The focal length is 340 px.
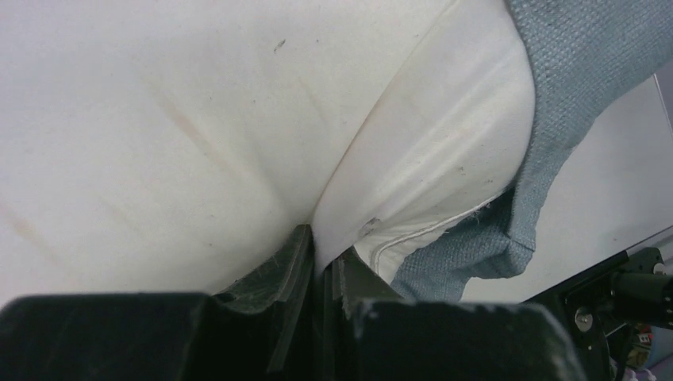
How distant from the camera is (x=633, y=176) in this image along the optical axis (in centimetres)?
48.6

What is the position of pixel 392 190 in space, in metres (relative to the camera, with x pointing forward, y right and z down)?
(0.141, 0.023, -0.002)

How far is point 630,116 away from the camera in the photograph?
19.51 inches

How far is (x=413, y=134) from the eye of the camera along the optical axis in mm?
147

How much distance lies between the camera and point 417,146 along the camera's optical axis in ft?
0.479

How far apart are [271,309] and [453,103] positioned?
0.125 meters

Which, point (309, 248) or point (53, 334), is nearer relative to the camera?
point (53, 334)

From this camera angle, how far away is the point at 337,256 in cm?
10.5

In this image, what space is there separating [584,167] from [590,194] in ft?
0.125

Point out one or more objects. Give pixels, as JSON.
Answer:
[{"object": "pillow", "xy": [238, 119]}]

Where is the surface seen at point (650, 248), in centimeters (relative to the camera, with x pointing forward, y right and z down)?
(46.4, 42.8, 7.2)

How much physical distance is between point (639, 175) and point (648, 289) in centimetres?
17.9

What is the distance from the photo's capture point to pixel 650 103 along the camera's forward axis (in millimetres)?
516

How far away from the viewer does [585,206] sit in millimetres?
448

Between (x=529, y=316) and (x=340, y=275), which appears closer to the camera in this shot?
(x=529, y=316)

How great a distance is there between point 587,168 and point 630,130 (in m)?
0.114

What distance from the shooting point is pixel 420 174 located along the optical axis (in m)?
0.145

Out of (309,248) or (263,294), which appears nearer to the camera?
(263,294)
